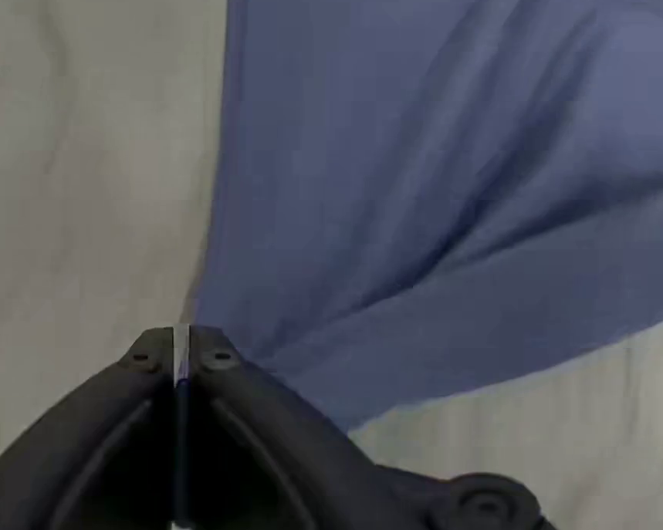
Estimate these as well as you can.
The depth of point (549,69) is 9 in.
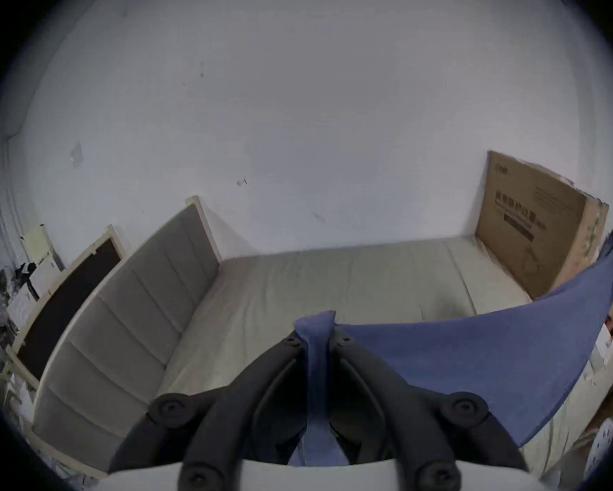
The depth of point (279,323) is 26 in.
